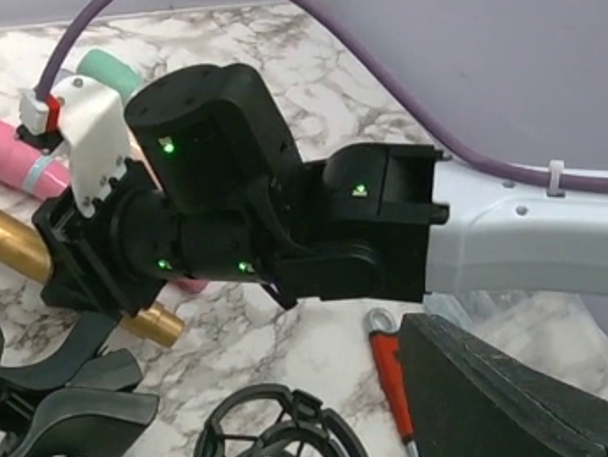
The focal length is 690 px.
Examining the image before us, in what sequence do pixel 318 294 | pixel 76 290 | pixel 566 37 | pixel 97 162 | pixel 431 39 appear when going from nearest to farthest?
pixel 318 294
pixel 97 162
pixel 76 290
pixel 566 37
pixel 431 39

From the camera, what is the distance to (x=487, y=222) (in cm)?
34.4

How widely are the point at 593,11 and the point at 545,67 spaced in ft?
0.260

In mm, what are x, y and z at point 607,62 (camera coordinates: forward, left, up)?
(808, -336, 185)

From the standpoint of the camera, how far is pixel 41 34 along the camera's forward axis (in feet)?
2.313

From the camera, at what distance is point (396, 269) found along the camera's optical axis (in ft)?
1.178

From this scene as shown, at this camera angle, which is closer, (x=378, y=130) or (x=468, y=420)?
(x=468, y=420)

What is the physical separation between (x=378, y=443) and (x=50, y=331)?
29.2cm

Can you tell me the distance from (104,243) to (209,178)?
0.105 metres

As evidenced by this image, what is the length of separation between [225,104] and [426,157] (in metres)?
0.113

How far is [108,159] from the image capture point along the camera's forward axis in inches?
16.28

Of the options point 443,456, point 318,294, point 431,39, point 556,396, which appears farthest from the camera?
point 431,39

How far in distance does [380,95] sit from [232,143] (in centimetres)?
63.8

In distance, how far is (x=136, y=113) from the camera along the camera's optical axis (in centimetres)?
34.4

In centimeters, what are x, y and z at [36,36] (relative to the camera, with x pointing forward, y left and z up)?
(70.0, 28.1, 20.2)

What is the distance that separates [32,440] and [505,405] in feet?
0.602

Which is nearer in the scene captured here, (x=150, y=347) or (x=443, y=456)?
(x=443, y=456)

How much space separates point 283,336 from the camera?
615 mm

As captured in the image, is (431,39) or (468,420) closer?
(468,420)

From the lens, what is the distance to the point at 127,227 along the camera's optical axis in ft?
1.360

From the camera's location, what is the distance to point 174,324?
523 millimetres

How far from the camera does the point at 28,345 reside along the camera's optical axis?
49.4cm

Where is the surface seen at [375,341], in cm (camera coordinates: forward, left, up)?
(65.4, -6.5, -10.7)
